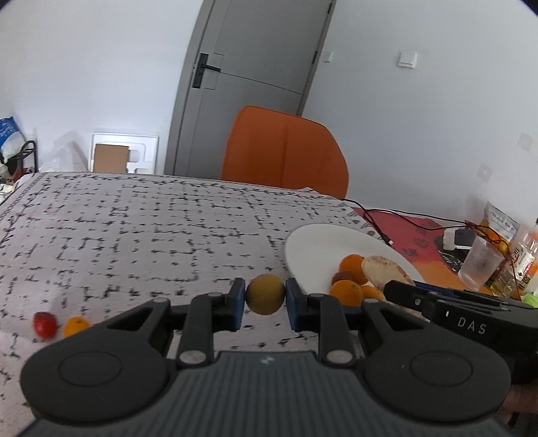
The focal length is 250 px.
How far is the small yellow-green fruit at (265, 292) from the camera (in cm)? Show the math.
True size ≈ 2.3 cm
Edge pixels: (265, 274), (265, 315)
Size in the image = 315 - 274 = 41 px
Depth = focal length · true size / size in the image = 250 · 2.3 / 41 = 14.0 cm
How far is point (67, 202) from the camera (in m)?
0.283
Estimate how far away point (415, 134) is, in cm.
86.6
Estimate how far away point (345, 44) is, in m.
1.218
